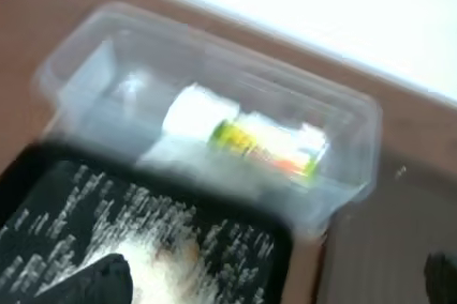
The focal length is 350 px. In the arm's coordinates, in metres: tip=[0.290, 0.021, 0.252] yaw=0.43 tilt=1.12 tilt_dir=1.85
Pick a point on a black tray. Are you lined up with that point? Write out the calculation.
Black tray: at (33, 185)
Going straight down, the gripper lands: below the picture
Offset right in the picture ≈ -0.169 m
Offset up in the picture ≈ 0.142 m
Picture right, in the arm's axes = (cos(yaw), sin(yaw)) = (cos(0.43), sin(0.43)) = (0.909, 0.417)
Picture up, in the arm's axes = (-sin(yaw), cos(yaw)) = (-0.417, 0.909)
Move = offset right × picture right + offset up × picture up = -0.169 × (0.909, 0.417) + 0.142 × (-0.417, 0.909) = (-0.213, 0.059) m
Goal = tip + move = (0.290, 0.021) + (-0.213, 0.059) = (0.077, 0.080) m
Length of the move = √((-0.213)² + 0.059²) = 0.221 m
Lined up (within 0.02 m)? 0.221 ≥ 0.02, so no
